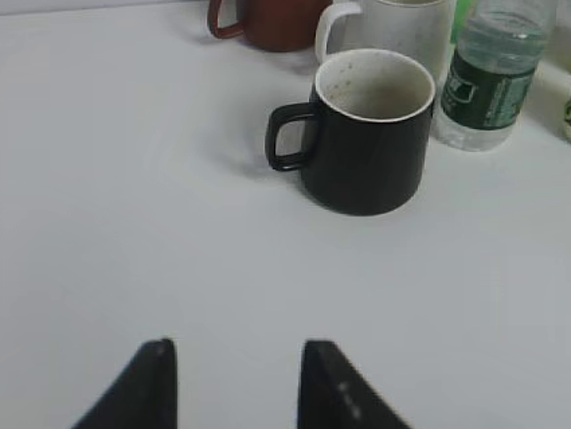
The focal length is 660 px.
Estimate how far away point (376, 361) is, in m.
0.391
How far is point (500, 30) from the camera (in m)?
0.450
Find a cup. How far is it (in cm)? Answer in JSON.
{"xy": [358, 160], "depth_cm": 44.3}
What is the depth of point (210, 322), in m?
0.411
